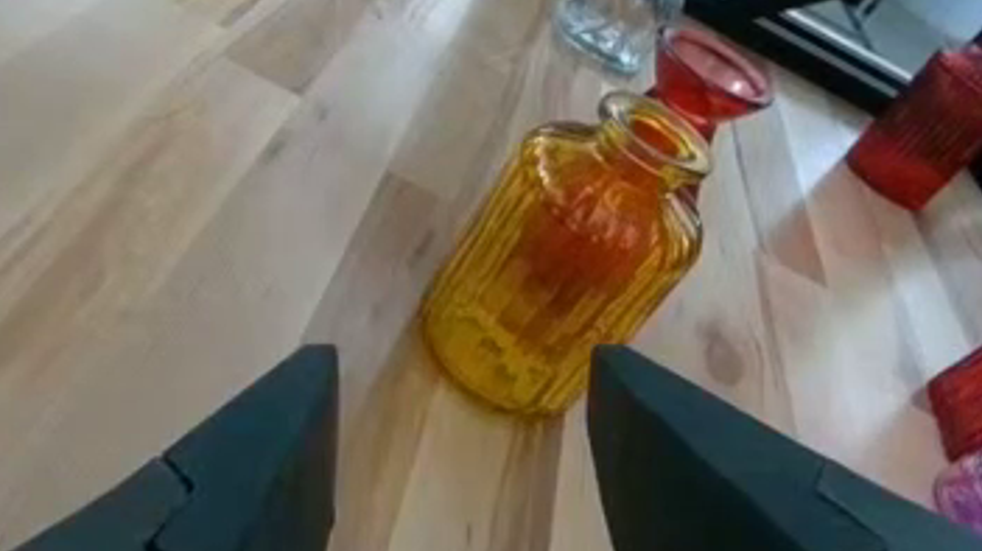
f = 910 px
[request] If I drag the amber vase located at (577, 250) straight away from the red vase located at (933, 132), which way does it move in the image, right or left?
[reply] left
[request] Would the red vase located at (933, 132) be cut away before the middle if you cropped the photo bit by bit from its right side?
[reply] yes
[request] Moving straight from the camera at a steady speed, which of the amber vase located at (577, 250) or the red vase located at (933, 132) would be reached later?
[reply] the red vase
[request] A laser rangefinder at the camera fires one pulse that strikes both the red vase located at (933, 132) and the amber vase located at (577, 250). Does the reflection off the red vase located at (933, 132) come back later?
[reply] yes
